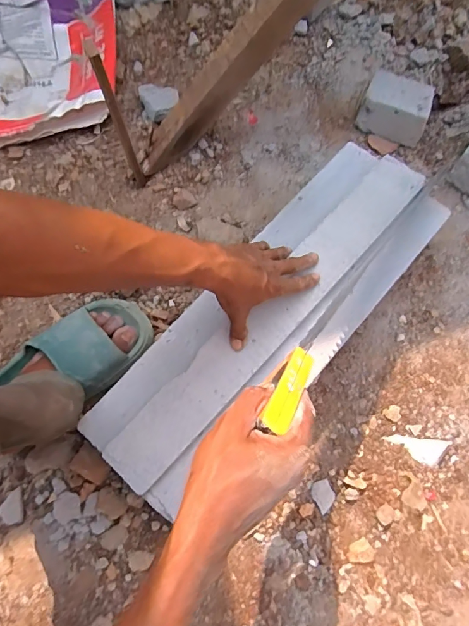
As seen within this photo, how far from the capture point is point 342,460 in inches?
24.34

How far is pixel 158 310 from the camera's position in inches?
26.25

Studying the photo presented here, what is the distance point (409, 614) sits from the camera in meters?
0.553

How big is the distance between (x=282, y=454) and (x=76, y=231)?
0.225 m

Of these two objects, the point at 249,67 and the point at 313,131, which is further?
the point at 313,131

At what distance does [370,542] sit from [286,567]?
0.124m

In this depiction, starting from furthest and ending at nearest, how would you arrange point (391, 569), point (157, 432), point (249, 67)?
1. point (249, 67)
2. point (391, 569)
3. point (157, 432)

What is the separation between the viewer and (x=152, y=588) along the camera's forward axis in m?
0.261

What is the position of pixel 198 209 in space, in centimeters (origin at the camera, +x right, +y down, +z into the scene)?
(-6.3, -18.2, 72.8)

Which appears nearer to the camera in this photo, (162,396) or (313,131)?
(162,396)

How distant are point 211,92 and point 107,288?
45.0 centimetres

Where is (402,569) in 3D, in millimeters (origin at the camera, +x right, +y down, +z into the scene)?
(233, 356, 572)

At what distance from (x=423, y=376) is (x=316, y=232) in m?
0.277

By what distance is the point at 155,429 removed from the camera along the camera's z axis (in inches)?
20.31

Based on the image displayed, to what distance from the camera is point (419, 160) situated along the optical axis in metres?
0.754

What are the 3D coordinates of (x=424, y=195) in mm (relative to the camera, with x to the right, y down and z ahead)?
(279, -172, 606)

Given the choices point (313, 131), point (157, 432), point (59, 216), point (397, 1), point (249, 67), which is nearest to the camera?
point (59, 216)

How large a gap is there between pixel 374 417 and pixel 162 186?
530 mm

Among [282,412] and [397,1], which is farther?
[397,1]

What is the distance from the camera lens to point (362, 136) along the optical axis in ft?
2.505

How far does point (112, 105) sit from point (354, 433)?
615mm

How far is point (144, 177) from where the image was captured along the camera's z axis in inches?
29.59

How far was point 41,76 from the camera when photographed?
0.813m
